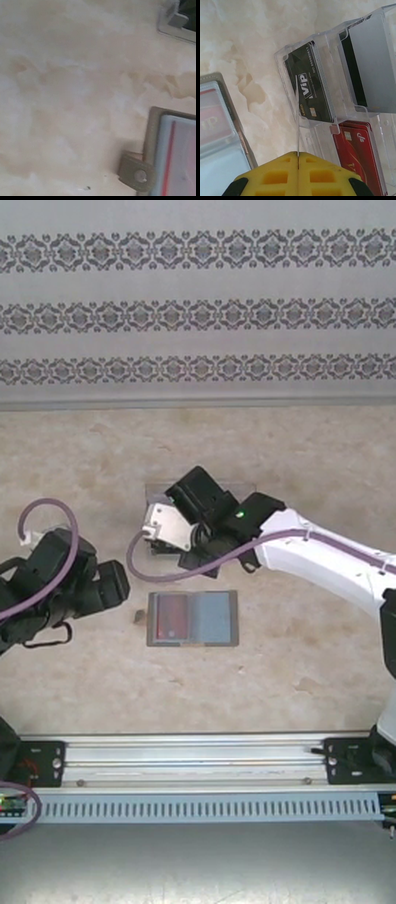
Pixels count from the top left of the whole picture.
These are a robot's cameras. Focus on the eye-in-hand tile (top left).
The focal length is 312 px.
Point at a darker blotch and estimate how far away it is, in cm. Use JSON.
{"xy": [186, 84], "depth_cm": 28.5}
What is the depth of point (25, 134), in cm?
23.8
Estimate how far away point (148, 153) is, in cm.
26.4
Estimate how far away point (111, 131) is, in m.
0.260
